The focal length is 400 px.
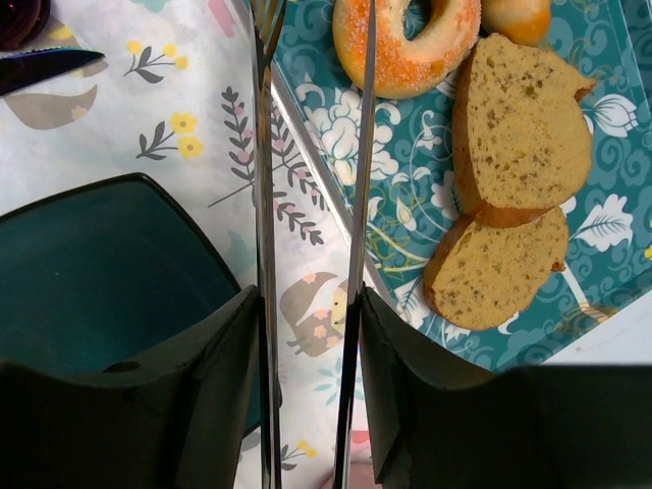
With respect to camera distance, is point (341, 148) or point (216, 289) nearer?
point (216, 289)

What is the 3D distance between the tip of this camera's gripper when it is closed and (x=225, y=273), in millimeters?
105

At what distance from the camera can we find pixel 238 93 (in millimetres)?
243

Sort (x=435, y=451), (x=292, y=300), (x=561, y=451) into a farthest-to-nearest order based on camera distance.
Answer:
1. (x=292, y=300)
2. (x=435, y=451)
3. (x=561, y=451)

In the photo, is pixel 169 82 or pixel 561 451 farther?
pixel 169 82

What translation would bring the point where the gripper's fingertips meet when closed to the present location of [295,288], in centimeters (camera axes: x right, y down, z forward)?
(-1.4, 0.9, 12.0)

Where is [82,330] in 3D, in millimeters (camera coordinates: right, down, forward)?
(-141, 46, 228)

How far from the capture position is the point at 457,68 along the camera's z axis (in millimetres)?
267

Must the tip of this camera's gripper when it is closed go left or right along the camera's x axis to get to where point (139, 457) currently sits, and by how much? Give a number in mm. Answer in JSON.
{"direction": "left", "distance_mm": 22}

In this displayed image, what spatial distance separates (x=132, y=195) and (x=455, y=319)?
216 millimetres

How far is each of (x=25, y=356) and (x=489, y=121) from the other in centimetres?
30.3

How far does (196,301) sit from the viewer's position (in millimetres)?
237

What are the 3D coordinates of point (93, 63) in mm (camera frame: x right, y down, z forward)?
(-132, -106, 223)

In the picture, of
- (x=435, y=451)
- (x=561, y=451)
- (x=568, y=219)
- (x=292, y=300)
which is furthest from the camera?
(x=568, y=219)

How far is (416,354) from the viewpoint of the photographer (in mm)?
85

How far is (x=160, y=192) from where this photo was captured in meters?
0.221

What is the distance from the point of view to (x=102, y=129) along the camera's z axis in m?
0.229

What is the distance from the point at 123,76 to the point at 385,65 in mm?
150

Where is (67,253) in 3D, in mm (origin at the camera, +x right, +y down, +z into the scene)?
(-143, 1, 219)

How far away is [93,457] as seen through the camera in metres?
0.048

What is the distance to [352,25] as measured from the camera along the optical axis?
0.717 feet

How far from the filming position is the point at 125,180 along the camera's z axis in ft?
0.706

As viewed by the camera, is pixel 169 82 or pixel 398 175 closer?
pixel 169 82

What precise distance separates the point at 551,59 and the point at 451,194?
0.340ft

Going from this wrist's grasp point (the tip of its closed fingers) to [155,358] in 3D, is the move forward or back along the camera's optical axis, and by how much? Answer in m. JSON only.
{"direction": "back", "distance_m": 0.068}

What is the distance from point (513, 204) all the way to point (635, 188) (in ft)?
0.522

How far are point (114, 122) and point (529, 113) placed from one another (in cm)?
25.0
